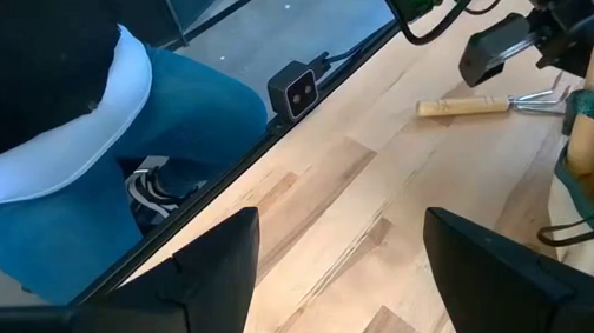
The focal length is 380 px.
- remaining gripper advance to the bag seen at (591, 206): 9.4 cm.
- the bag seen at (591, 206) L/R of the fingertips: Right.
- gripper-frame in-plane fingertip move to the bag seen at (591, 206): 14.6 cm to the right, 4.6 cm down.
